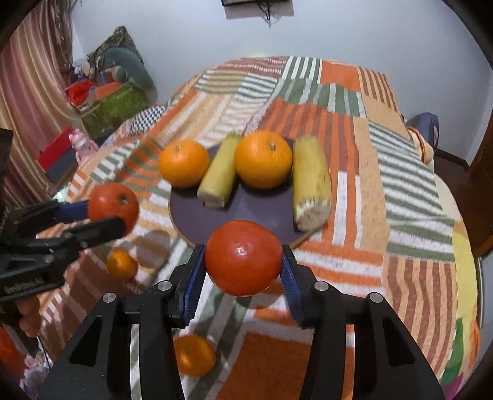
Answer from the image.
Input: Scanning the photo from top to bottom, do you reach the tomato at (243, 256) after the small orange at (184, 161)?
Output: yes
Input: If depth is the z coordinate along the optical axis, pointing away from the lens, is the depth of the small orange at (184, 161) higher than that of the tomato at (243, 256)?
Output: yes
